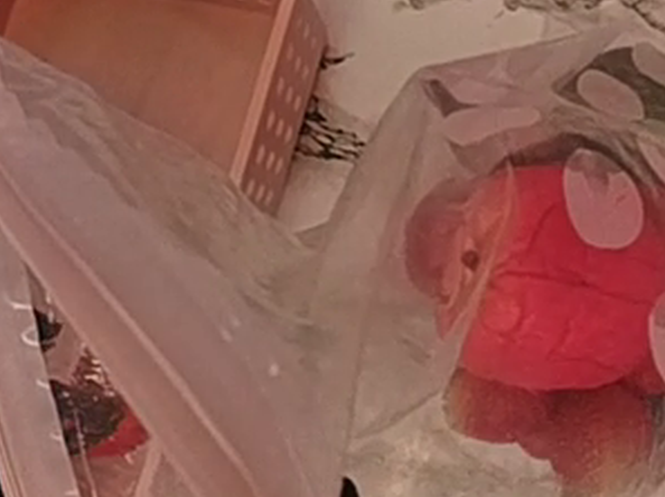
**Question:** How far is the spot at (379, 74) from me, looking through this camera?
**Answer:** Approximately 14.3 inches.

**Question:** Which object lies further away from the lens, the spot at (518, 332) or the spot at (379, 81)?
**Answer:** The spot at (379, 81).

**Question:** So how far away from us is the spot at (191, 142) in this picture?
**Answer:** Approximately 14.8 inches.

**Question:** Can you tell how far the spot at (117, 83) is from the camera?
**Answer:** Approximately 15.3 inches.

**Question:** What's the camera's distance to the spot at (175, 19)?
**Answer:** Approximately 15.1 inches.

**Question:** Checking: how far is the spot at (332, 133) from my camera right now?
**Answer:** Approximately 14.3 inches.

